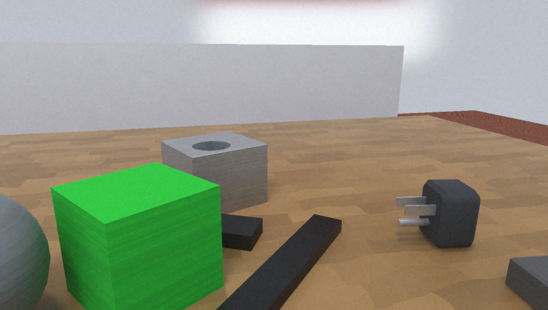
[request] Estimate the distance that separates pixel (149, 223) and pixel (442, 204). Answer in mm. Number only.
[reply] 160
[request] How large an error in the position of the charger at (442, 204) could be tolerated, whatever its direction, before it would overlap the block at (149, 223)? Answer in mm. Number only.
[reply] 110
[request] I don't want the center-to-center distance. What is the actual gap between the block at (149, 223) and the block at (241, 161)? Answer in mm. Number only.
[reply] 37
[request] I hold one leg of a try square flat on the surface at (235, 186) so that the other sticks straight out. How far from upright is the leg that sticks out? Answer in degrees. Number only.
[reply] 90
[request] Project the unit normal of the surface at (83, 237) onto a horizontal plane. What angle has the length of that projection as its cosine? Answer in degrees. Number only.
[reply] 0
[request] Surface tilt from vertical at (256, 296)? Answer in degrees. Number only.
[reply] 90
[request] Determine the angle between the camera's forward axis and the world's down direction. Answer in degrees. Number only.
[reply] 74
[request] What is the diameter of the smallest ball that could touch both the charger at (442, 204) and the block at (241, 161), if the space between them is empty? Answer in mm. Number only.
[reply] 97
